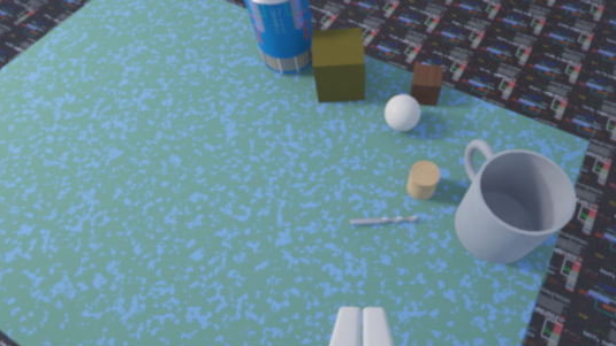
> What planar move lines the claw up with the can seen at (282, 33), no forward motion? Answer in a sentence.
For the TCP to aim directly at the can seen at (282, 33), the required in-plane correction is 3.9 in left and 6.4 in up.
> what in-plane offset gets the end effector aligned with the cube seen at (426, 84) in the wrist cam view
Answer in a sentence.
Relative to where the gripper currently aims, the cube seen at (426, 84) lies 3.0 in right and 4.1 in up.
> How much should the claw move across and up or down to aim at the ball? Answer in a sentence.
Aiming the tool tip at the ball without moving forward requires 1.8 in right and 2.8 in up.
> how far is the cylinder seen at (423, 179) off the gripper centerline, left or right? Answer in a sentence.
The side-to-side move that centers the gripper on the cylinder seen at (423, 179) is 2.5 in right.
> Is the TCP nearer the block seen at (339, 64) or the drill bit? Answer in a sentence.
Of the block seen at (339, 64) and the drill bit, the manipulator's fingertips sit nearer to the drill bit.
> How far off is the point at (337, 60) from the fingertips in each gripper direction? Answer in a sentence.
Using the gripper's own axes, the move from the fingertips to the point at (337, 60) is 1.2 in left, 5.1 in up and 13.7 in forward.
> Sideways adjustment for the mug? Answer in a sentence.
Seen from the wrist camera, the mug is offset from the fingertips by 6.7 in right.
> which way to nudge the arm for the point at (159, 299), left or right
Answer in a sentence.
In this image, the point at (159, 299) sits on the gripper's left.
